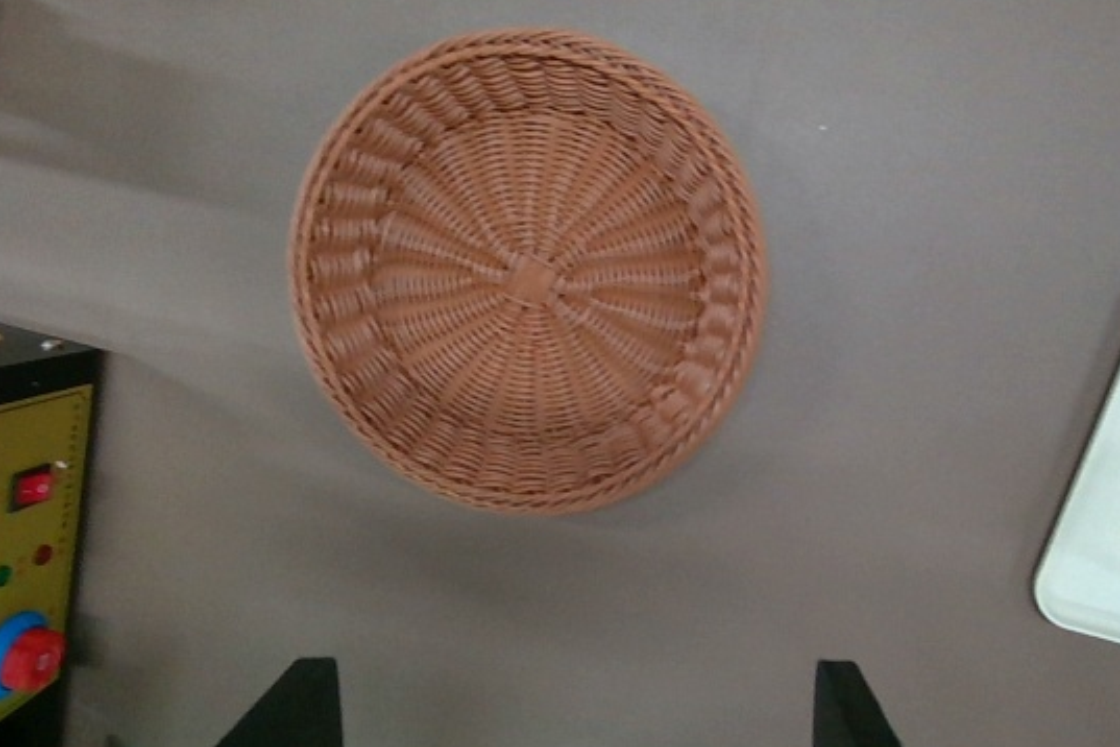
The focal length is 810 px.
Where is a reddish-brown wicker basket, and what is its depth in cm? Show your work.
Location: (528, 276)
Edges: (527, 30), (527, 510)
Apparent size = 510 - 30 = 480 px
Physical size ~ 28.8 cm
Distance from the camera = focal length * physical size / apparent size = 810 * 28.8 / 480 = 48.6 cm
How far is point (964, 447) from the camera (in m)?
0.563
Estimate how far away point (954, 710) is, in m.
0.601
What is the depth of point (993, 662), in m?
0.593
